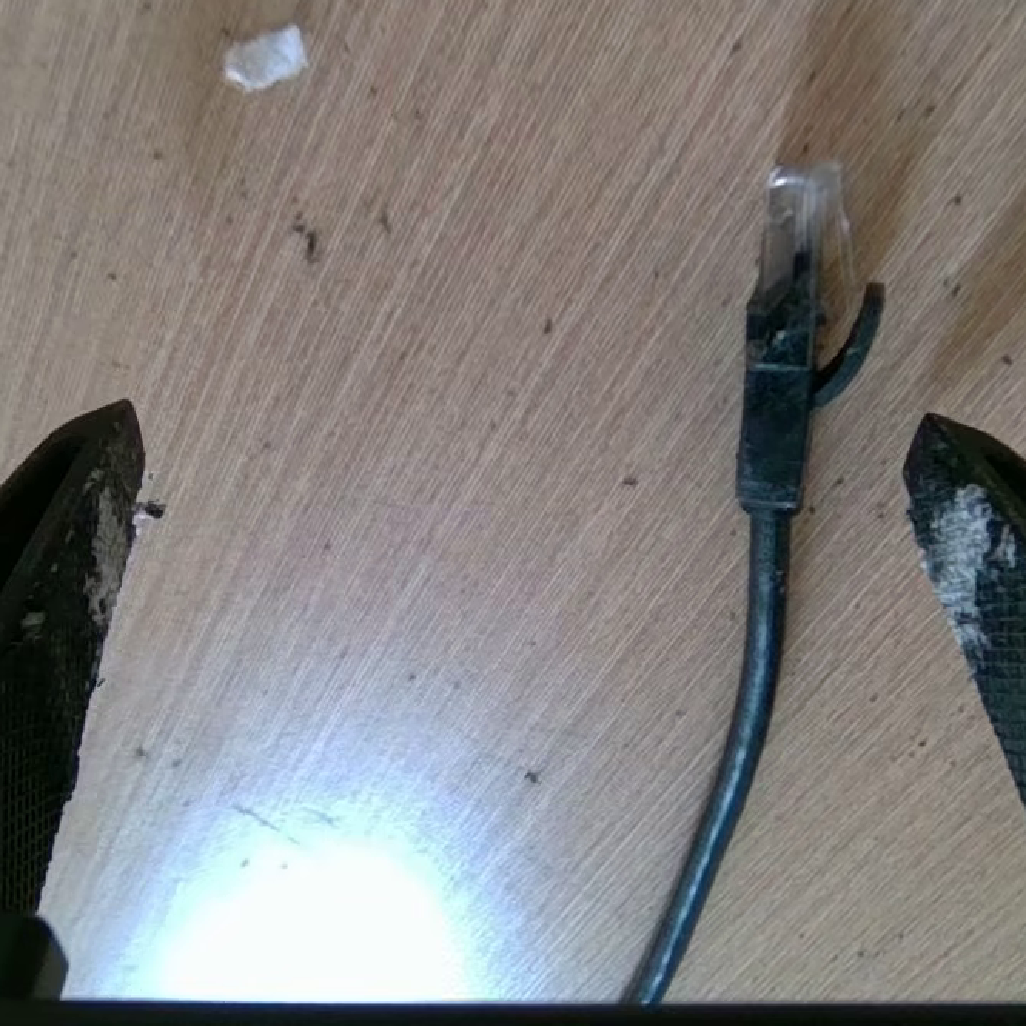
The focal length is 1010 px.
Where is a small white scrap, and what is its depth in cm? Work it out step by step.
Location: (267, 57)
Endpoints: (223, 76), (305, 45)
Size in pixels = sqrt((305 - 223)**2 + (76 - 45)**2) = 88 px
Real size ~ 1.0 cm
Depth = focal length * real size / size in pixels = 1010 * 1.0 / 88 = 11.5 cm
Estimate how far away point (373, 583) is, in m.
0.148
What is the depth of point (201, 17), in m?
0.113
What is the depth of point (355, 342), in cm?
13.0
